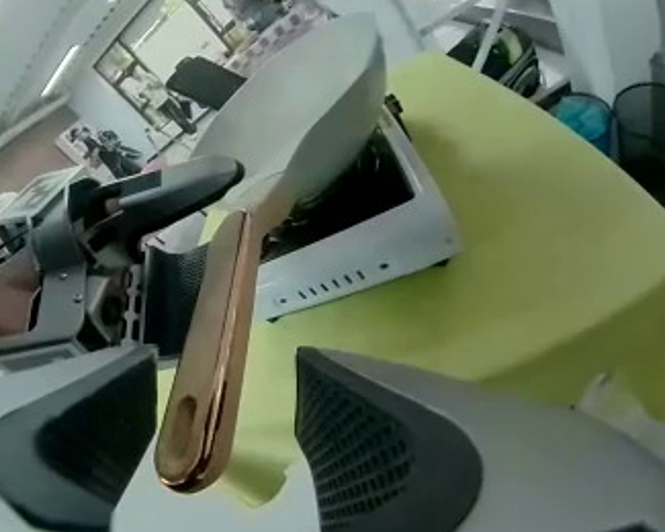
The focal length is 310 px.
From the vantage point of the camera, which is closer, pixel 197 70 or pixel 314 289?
pixel 314 289

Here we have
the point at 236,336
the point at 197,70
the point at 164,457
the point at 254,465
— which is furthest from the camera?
the point at 197,70

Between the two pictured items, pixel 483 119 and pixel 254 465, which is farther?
pixel 483 119

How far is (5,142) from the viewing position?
2.739m

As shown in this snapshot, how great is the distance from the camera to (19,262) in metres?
0.138

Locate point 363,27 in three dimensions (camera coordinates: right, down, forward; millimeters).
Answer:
(51, -253, 289)

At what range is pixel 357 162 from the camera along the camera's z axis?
14.14 inches

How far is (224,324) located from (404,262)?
204 millimetres

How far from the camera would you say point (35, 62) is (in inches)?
97.72

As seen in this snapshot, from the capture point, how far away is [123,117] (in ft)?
12.764

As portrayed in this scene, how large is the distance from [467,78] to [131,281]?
554mm

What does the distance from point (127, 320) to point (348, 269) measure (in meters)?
0.202

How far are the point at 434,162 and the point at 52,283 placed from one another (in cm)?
43.6

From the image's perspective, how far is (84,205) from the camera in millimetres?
159

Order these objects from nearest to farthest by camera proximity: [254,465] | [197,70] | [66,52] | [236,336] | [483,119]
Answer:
[236,336]
[254,465]
[483,119]
[197,70]
[66,52]

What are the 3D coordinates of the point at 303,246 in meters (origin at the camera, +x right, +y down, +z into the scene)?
(-0.031, -0.021, 0.347)

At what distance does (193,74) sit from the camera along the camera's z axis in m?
1.142

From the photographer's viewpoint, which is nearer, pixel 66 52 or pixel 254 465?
pixel 254 465

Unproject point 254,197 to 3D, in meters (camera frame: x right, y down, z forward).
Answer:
(-0.050, -0.045, 0.198)

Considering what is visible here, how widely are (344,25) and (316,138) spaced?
210mm

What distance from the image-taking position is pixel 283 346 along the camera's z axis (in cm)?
37.7

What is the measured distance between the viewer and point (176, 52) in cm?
374.3

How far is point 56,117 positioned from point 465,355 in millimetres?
6091
